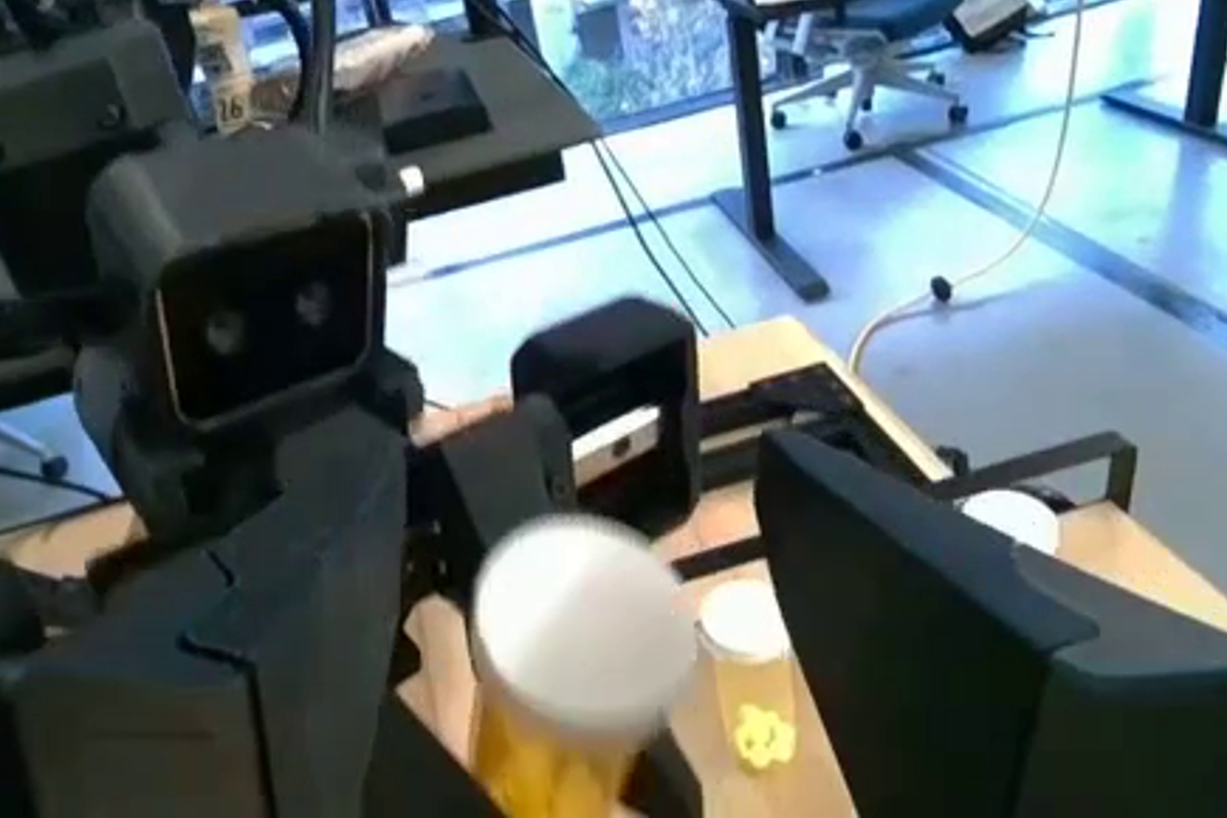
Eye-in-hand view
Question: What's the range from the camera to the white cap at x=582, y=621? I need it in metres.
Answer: 0.102 m

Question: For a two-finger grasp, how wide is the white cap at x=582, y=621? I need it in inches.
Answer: 1.0 in

